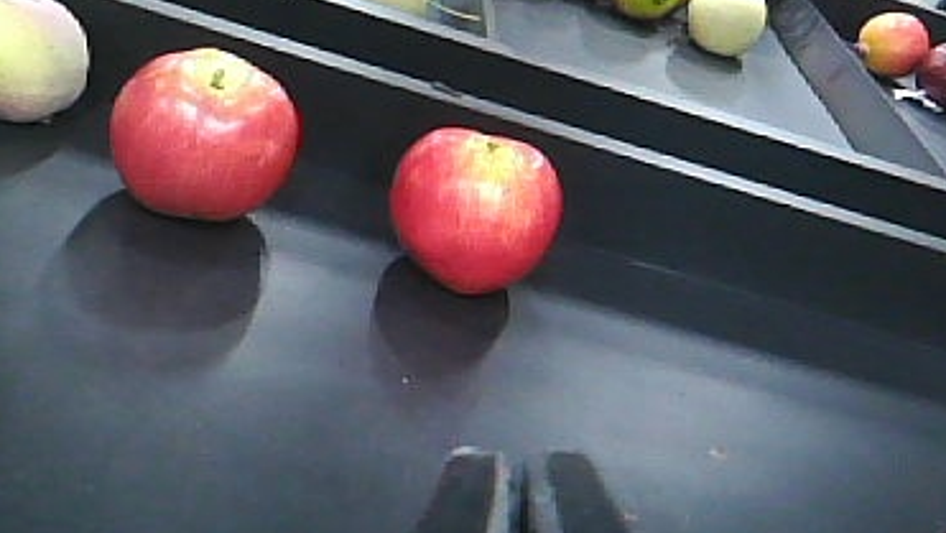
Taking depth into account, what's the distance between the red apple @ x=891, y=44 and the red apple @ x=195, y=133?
Around 40.3 inches

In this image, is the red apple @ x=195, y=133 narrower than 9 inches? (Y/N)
Y

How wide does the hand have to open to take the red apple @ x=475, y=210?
Around 3.8 inches

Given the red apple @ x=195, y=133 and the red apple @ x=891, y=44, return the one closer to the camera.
The red apple @ x=195, y=133

